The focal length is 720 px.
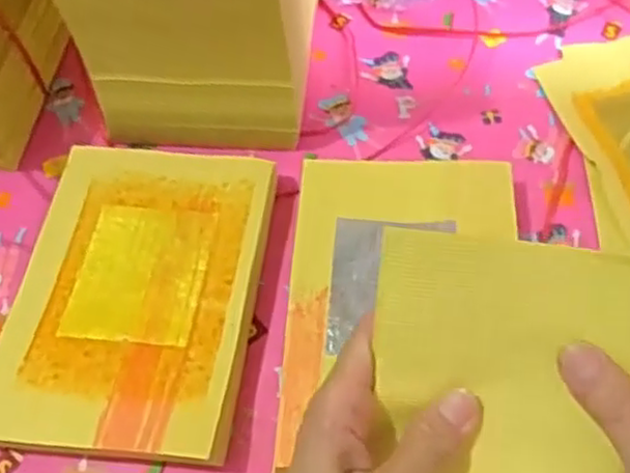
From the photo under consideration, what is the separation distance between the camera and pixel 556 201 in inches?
21.39

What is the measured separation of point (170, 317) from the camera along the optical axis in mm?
495

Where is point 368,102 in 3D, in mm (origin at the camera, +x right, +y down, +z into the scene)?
(46, -116, 613)

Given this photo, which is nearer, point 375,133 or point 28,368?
point 28,368

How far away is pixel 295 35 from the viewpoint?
0.55 metres

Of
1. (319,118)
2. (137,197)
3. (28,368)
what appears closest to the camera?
(28,368)

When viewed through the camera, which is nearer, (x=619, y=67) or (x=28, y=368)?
(x=28, y=368)

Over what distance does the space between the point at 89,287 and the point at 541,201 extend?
34.0cm

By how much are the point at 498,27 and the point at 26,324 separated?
1.527 ft

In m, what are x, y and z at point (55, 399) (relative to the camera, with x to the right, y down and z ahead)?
(-0.163, 0.103, 0.471)

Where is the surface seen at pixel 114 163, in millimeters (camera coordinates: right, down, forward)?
(-154, -57, 568)

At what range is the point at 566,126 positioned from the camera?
57.4 centimetres

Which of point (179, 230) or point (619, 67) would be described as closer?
point (179, 230)

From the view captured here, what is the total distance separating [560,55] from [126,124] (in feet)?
1.24

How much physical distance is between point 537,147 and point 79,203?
0.36 metres

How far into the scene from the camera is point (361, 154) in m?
0.59

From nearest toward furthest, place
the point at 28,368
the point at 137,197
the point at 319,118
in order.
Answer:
the point at 28,368 < the point at 137,197 < the point at 319,118

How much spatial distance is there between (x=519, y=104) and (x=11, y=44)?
41.2 centimetres

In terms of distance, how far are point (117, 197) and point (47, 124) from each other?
0.460ft

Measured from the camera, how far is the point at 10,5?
569 millimetres

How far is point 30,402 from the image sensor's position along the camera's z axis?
0.47 m

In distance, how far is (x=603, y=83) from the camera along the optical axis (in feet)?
1.94

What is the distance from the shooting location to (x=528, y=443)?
290 mm
